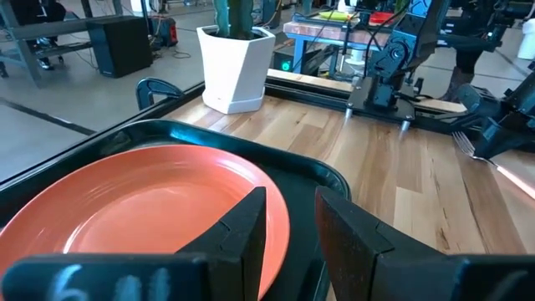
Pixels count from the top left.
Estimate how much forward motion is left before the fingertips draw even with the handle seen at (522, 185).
Approximately 9.7 inches

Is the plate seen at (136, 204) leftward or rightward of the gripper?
Left

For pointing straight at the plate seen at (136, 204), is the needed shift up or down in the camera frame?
Down

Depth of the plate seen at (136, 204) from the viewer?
Approximately 11.9 inches

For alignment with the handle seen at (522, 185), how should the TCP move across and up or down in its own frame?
13.7 inches right, 4.6 inches down

